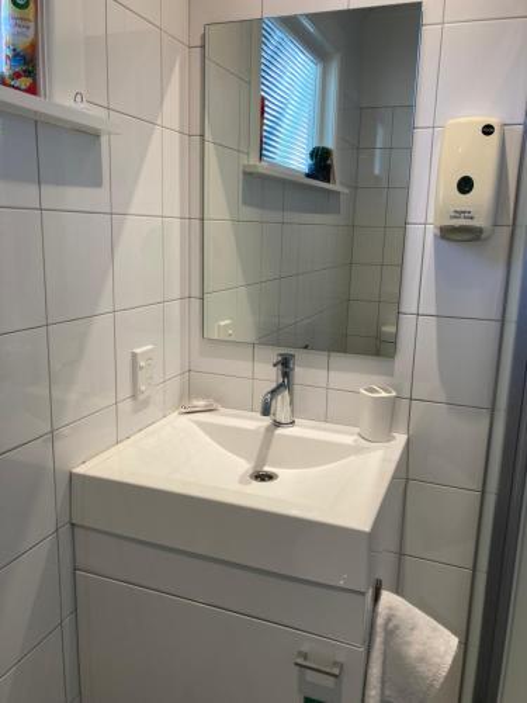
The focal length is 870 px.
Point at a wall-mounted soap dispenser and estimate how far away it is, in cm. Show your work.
Position in the image: (468, 177)
Edges: (460, 241), (477, 117)
Apparent size = sqrt((477 - 460)^2 + (241 - 117)^2) = 125 px
Actual size: about 23.9 cm
Distance from the camera = focal length * actual size / apparent size = 870 * 23.9 / 125 = 166.3 cm
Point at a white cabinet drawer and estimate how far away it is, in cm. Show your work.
Position in the image: (226, 587)
Edges: (75, 547), (367, 620)
Apparent size = sqrt((367 - 75)^2 + (620 - 547)^2) = 301 px
Actual size: about 53.2 cm
Distance from the camera = focal length * actual size / apparent size = 870 * 53.2 / 301 = 153.8 cm
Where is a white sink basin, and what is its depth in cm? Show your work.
Position in the image: (236, 506)
Edges: (73, 478), (380, 504)
Apparent size = sqrt((380 - 73)^2 + (504 - 478)^2) = 308 px
Actual size: about 56.2 cm
Distance from the camera = focal length * actual size / apparent size = 870 * 56.2 / 308 = 158.7 cm
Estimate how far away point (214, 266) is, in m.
1.946
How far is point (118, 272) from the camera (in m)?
1.686
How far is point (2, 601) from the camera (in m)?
1.461
